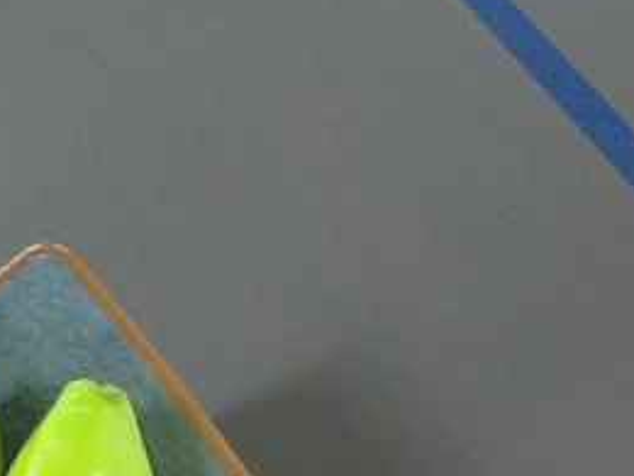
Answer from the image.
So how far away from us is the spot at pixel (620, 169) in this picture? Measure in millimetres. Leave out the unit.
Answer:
300
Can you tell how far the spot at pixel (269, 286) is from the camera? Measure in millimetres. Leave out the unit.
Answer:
308
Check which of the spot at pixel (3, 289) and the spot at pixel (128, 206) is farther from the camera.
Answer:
spot at pixel (128, 206)
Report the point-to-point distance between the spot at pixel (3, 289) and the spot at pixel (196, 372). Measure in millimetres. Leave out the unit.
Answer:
69
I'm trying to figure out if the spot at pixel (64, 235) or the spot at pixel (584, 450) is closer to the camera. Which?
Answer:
spot at pixel (584, 450)
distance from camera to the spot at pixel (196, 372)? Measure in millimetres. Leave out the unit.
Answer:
303
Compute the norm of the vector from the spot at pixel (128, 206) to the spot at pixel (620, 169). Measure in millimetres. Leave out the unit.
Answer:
135
